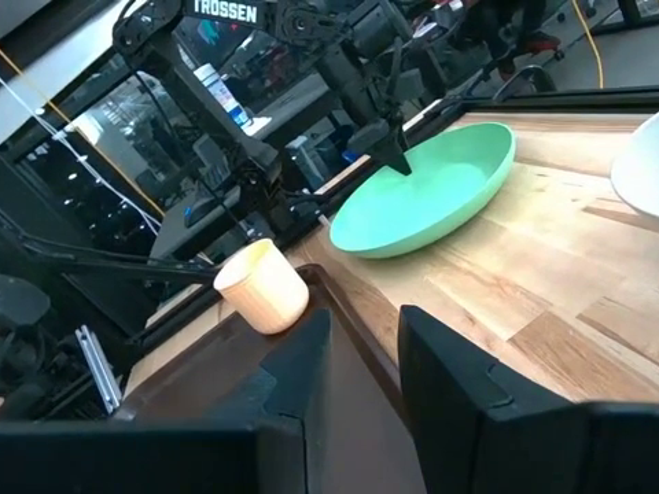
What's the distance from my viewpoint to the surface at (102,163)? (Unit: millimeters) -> about 3311 millimeters
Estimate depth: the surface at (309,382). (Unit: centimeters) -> about 6.7 centimeters
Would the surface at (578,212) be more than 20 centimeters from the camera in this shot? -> yes
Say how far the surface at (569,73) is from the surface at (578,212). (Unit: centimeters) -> about 307.5 centimeters
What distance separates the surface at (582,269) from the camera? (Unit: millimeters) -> about 343 millimeters
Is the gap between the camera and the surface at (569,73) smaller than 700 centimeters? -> yes
